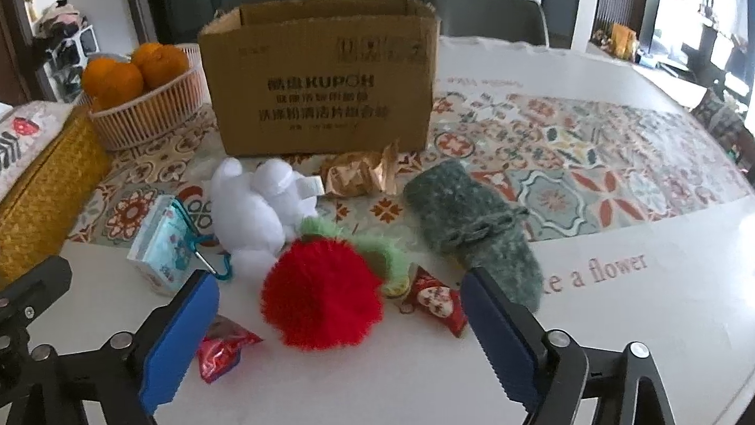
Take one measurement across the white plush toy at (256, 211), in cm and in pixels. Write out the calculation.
True size ≈ 9.2 cm
Endpoints: (231, 266), (280, 159)
Apparent size = √((280 - 231)² + (266 - 159)²) = 118 px
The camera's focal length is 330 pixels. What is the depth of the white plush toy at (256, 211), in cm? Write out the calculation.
Distance from the camera = focal length × true size / apparent size = 330 × 9.2 / 118 = 25.7 cm
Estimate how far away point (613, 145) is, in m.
0.358
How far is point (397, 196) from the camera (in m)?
0.312
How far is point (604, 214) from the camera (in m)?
0.269
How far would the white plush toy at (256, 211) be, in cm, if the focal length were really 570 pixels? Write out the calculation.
Distance from the camera = focal length × true size / apparent size = 570 × 9.2 / 118 = 44.4 cm
